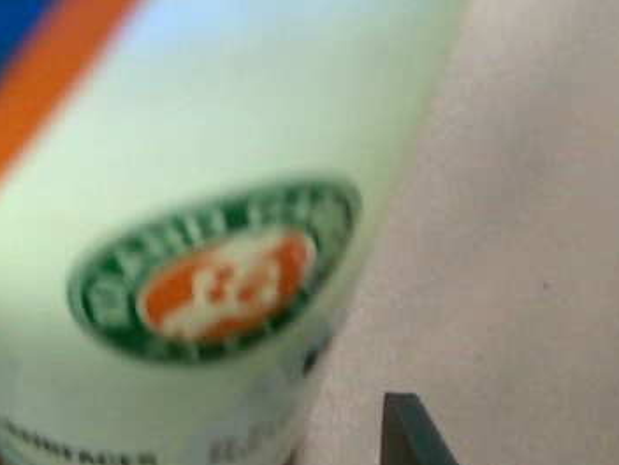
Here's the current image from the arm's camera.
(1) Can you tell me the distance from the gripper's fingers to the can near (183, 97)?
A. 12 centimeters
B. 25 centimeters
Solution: A
